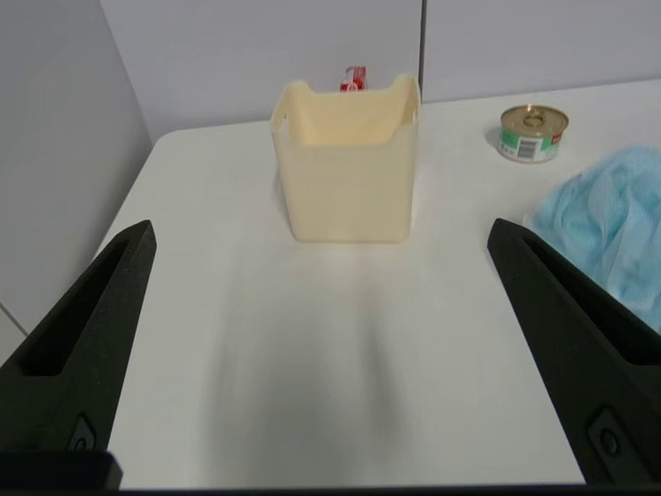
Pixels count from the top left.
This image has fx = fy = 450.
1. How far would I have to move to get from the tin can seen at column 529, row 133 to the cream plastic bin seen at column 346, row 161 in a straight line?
About 234 millimetres apart.
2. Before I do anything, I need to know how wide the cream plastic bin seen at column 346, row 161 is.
Probably around 108 millimetres.
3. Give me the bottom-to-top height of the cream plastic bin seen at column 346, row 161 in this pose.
Its top is 117 millimetres up.
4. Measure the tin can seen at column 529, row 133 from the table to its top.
It stands 35 millimetres high.
